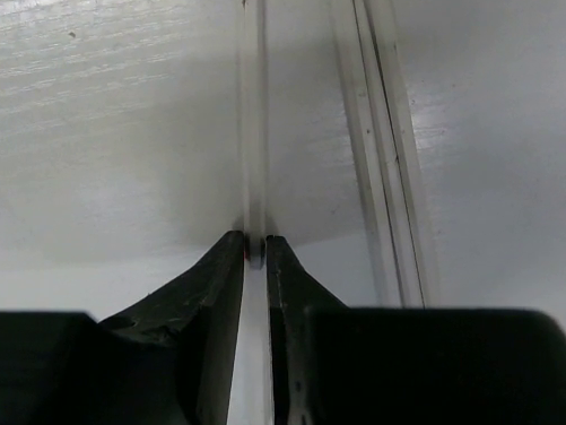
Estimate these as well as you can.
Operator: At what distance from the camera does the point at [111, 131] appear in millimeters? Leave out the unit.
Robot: 127
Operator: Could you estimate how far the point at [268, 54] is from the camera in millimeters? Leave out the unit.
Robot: 120
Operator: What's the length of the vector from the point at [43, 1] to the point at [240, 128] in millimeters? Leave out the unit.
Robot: 60
